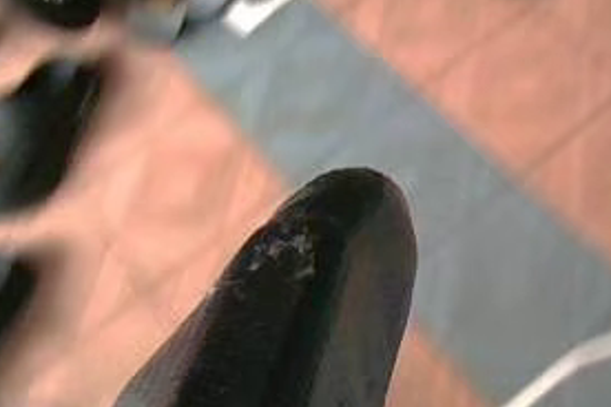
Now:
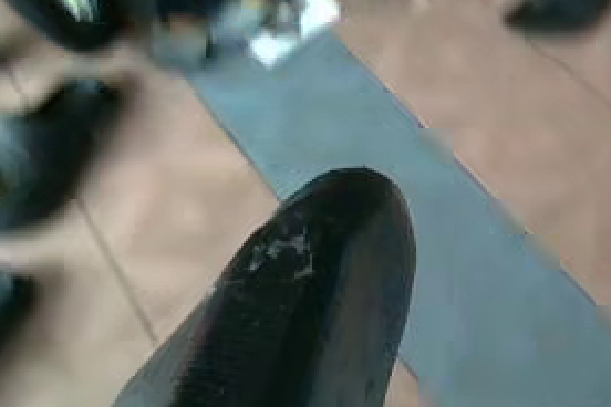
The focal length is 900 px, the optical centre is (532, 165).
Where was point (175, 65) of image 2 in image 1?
[154, 38]
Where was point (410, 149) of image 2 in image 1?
[396, 105]
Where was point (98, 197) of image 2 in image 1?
[89, 174]
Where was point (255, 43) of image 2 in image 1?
[232, 11]
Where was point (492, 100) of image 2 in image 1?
[473, 52]
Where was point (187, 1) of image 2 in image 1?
out of view
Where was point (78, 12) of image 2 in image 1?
out of view
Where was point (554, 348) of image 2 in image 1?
[551, 288]
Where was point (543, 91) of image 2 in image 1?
[523, 40]
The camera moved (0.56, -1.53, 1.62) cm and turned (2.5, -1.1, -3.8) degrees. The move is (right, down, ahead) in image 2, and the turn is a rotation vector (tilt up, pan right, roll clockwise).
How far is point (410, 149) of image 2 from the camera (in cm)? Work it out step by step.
Match in image 1: (396, 105)
Lens distortion: small
Corrected for the turn = (396, 105) rotated by (-2.5, 1.1, 3.8) degrees = (417, 136)
Shift in y = 136 − 149 = -13 px
Pixels from centre = 136 − 165 = -29 px
Depth = (focal length × move down − pixels from centre × move ahead) / shift = (900 × (-1.53) − (-29) × 1.62) / (-13) = (-1377 − (-46.98)) / (-13) = -1330.02 / (-13) = 102.3 cm
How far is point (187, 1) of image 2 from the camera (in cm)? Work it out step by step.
Match in image 1: out of view, so can't triangulate
Depth by eye ≈ 117.2 cm
